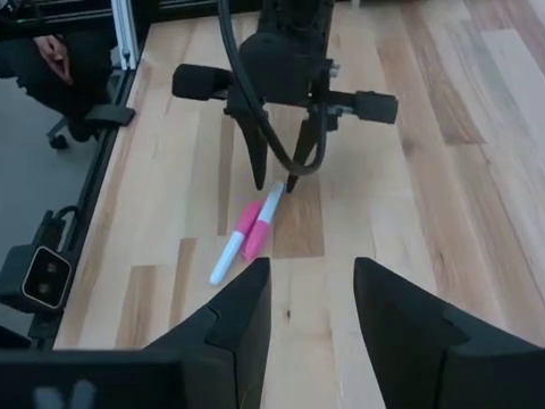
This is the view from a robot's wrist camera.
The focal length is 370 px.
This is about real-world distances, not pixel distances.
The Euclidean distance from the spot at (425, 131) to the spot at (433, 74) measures 9.2 cm.
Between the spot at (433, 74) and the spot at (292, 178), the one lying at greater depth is the spot at (433, 74).
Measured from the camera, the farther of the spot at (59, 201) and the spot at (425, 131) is the spot at (59, 201).
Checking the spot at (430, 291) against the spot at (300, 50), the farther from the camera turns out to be the spot at (430, 291).
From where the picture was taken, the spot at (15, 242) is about 138.1 cm away.
